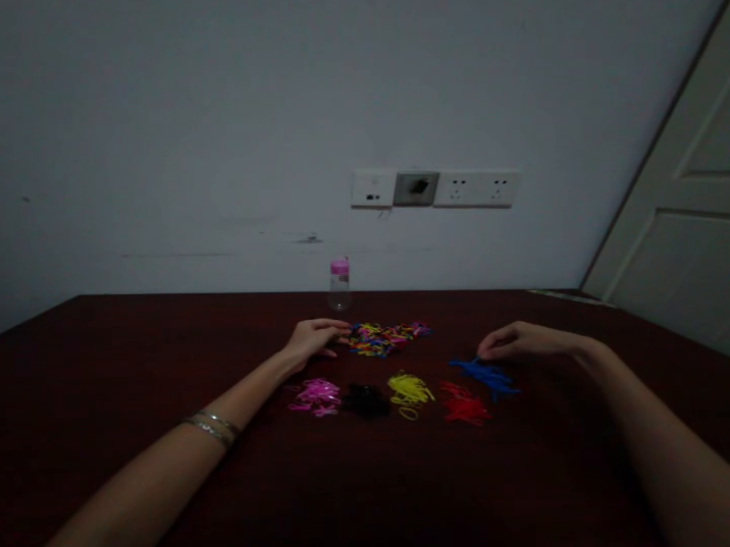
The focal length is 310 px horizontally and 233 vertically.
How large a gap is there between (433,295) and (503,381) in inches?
15.12

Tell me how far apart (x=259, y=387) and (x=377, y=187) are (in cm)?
53.5

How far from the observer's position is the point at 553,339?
1.338 ft

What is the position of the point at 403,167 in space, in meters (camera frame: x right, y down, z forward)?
(0.071, -0.271, 0.655)

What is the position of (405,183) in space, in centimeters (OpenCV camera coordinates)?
(7.5, -23.4, 66.4)

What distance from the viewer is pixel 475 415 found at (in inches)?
14.62

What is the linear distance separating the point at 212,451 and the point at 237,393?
0.07 meters

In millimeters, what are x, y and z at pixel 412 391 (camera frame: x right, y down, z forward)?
(59, 198, 398)

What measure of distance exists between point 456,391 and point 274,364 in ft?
0.78

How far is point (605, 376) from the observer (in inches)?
13.88

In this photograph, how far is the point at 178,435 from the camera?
0.25 metres

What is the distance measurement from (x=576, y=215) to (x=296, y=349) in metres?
0.71

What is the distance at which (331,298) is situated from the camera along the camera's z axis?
2.122 feet

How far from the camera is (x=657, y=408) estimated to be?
321mm

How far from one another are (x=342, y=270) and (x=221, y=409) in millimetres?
378

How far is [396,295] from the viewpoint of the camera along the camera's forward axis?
784mm

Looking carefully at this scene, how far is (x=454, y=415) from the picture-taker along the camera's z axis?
36.8cm

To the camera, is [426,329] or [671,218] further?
[671,218]

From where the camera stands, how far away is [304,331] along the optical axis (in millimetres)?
432
